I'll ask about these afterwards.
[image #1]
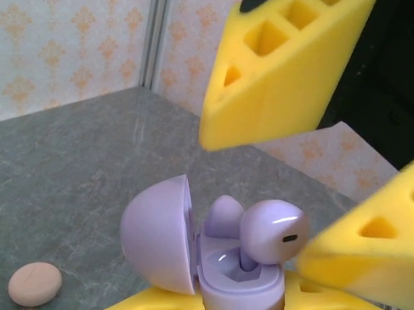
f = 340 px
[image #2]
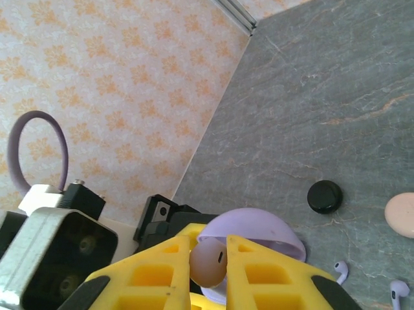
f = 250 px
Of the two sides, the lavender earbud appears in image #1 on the right.
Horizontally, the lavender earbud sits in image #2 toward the right.
